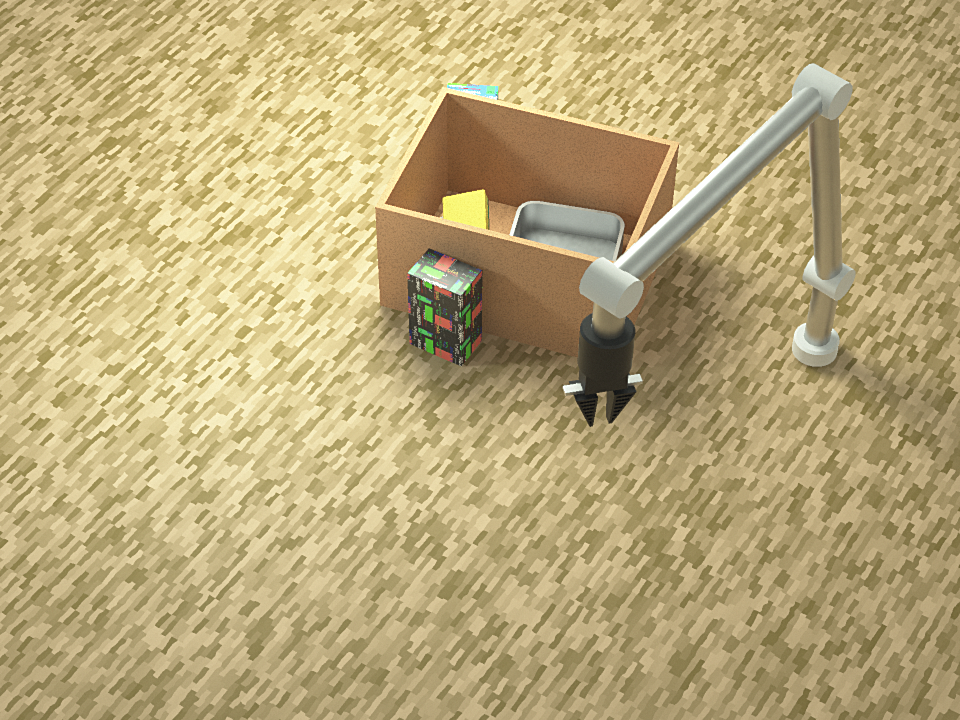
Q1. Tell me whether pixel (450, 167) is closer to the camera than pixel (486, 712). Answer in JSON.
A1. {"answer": false}

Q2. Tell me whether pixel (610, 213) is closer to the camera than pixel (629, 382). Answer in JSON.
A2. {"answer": false}

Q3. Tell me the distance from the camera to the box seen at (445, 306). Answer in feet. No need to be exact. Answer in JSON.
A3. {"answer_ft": 10}

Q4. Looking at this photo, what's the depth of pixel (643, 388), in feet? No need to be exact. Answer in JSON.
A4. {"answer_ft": 10}

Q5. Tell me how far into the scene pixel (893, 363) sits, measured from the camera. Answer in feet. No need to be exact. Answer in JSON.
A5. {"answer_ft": 10}

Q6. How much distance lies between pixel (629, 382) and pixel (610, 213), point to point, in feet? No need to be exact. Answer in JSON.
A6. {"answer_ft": 2}

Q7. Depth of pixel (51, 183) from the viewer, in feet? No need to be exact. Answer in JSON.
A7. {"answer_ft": 11}

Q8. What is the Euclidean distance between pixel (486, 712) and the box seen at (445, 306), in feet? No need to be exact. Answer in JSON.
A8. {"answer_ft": 2}

